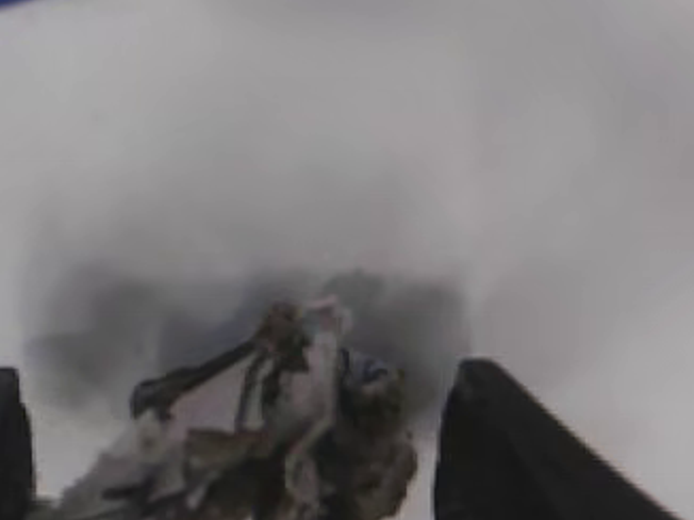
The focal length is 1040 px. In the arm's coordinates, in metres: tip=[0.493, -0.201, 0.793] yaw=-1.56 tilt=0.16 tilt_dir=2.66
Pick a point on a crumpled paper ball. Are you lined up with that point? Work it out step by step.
Crumpled paper ball: at (235, 493)
Where the gripper would land: (229, 395)
Gap right in the image: about 0.001 m
Gap up in the image: about 0.000 m
Image right, in the arm's axes = (cos(yaw), sin(yaw)) = (cos(-1.56), sin(-1.56)) = (0.011, -1.000)
Image up, in the arm's axes = (-sin(yaw), cos(yaw)) = (1.000, 0.011)
Move = gap right * image right + gap up * image up = 0.001 * (0.011, -1.000) + 0.000 * (1.000, 0.011) = (0.000, -0.001) m
New position = tip + move = (0.493, -0.201) + (0.000, -0.001) = (0.493, -0.202) m
Length of the move = sqrt(0.000^2 + (-0.001)^2) = 0.001 m
Lined up (within 0.02 m)? 0.001 < 0.02, so yes
